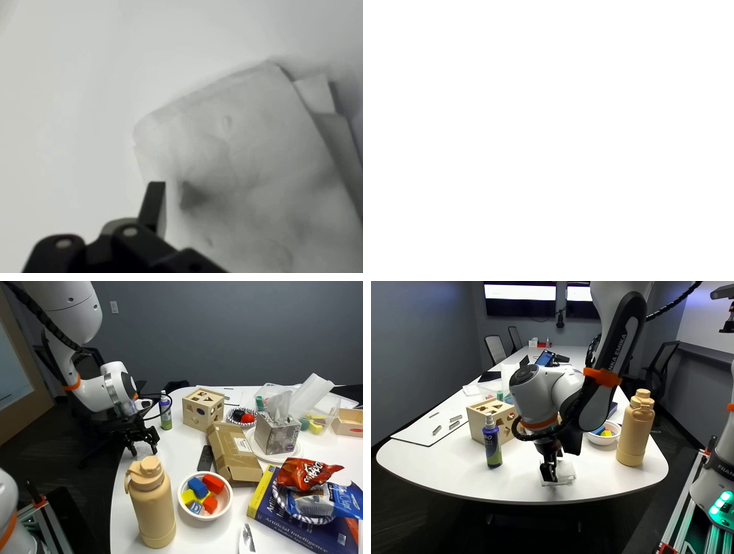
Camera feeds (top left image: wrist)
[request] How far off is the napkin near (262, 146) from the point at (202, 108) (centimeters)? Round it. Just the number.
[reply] 3
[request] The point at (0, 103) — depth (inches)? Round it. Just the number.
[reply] 9
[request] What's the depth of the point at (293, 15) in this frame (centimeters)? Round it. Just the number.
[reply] 17
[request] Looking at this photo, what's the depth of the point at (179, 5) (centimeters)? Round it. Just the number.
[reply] 19
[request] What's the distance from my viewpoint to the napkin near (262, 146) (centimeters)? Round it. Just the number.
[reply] 16
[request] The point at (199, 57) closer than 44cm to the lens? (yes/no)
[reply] yes
